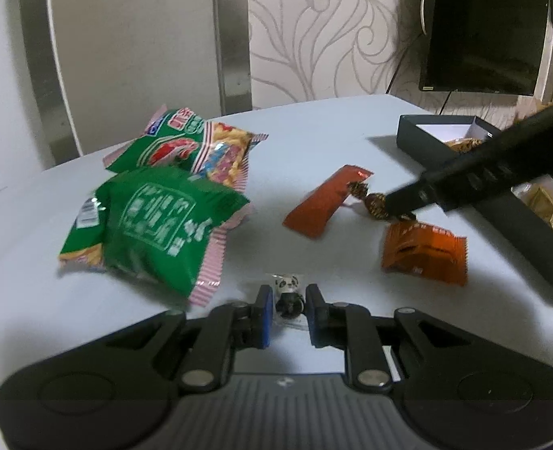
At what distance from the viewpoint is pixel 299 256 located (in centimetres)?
20.9

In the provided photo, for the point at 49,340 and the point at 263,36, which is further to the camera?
the point at 263,36

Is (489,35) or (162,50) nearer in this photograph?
(162,50)

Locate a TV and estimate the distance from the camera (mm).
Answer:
[483, 30], 570 mm

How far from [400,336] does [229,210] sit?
152 millimetres

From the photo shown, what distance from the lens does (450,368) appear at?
0.185 feet

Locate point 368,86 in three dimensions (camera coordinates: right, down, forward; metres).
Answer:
(0.221, -0.336, 0.650)

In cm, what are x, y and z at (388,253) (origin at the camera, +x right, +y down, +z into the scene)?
(7.9, 2.0, 20.2)

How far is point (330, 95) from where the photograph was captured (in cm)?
62.7

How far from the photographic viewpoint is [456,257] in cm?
17.8

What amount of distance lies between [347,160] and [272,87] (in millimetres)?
336

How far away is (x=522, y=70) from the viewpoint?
752mm

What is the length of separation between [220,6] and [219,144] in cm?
30.2

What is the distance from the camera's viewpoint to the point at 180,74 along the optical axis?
432mm

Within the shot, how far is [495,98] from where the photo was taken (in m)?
0.884

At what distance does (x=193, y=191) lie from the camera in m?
0.186

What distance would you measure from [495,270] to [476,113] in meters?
1.010

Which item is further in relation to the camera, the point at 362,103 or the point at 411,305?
the point at 362,103

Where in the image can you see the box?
(495,212)

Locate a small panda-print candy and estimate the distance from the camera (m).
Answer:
(288,293), 0.132 m
